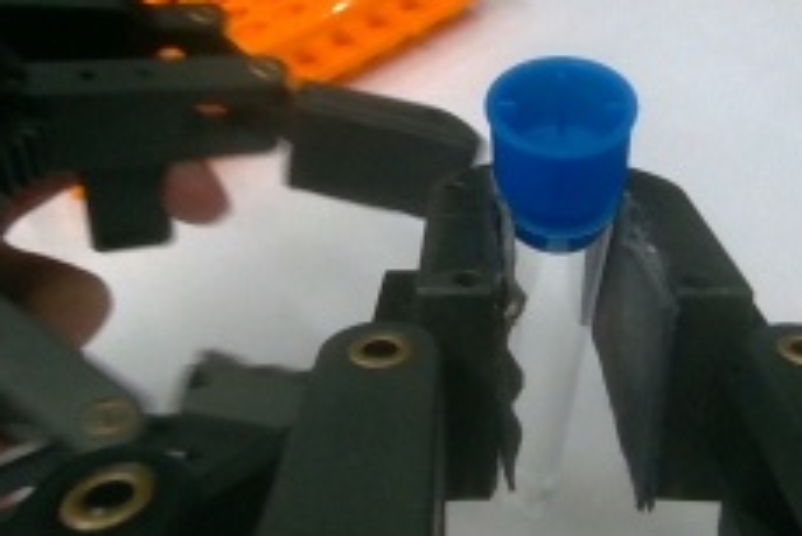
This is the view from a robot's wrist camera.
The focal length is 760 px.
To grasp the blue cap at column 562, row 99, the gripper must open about 1.2 cm.
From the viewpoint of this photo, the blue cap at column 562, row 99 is 7.1 cm away.
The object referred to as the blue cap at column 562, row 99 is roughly 1.9 cm long.
